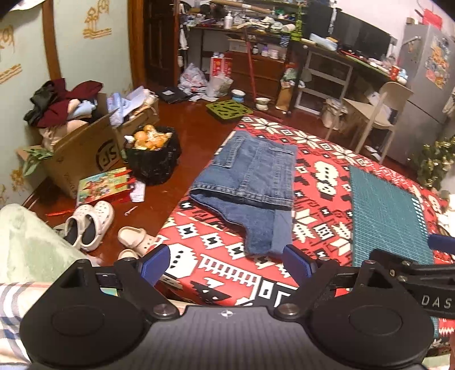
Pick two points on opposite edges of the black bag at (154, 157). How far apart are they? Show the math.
Actual size ≈ 29.5 cm
Edge pixels: (132, 173), (179, 141)
Size in the image = √((179 − 132)² + (173 − 141)²) = 57 px
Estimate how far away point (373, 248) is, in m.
0.366
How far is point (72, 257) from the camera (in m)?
0.315
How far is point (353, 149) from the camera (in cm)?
157.3
